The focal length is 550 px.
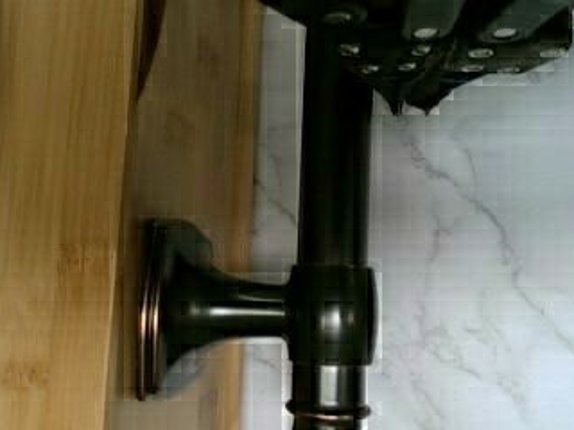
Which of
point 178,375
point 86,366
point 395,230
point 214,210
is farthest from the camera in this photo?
point 395,230

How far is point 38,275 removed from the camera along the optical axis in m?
0.121

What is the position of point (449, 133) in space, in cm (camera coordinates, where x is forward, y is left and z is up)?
(22.5, -6.6, 3.3)

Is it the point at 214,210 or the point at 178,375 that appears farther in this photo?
the point at 214,210

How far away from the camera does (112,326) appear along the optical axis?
118 millimetres

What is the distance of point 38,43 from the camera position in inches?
5.10

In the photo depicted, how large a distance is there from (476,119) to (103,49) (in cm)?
15.3

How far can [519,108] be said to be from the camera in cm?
22.0

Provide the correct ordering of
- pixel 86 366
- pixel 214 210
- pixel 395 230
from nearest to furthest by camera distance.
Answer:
pixel 86 366
pixel 214 210
pixel 395 230

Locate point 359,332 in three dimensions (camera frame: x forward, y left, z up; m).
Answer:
(0.140, -0.018, -0.030)

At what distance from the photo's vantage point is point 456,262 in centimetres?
22.0

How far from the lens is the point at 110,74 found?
12.6cm

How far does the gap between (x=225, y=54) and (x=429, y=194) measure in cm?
9.8

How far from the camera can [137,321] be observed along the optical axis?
0.131 metres

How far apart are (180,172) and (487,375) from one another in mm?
141

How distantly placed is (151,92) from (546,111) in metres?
0.158

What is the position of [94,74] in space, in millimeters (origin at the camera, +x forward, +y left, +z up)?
(126, 44, 32)

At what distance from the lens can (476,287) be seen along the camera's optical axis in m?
0.218

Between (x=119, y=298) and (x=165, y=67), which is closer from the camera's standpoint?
(x=119, y=298)

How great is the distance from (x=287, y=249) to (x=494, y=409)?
4.00 inches

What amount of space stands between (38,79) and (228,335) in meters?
0.076

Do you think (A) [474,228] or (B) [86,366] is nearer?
(B) [86,366]

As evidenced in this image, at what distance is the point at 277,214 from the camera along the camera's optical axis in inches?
9.40
